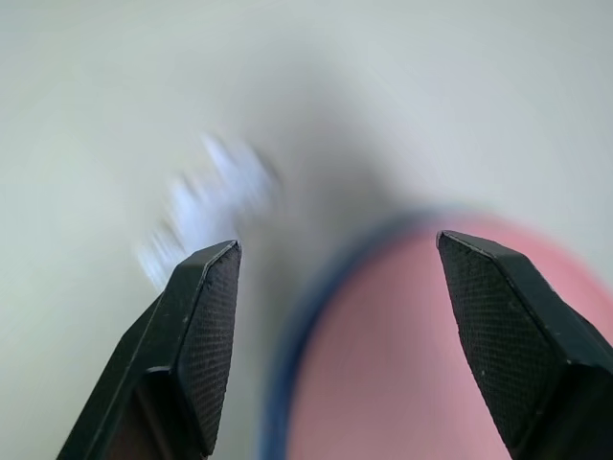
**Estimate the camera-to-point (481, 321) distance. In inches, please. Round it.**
3 inches

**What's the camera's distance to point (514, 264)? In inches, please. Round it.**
3 inches

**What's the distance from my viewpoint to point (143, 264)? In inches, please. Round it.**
6 inches

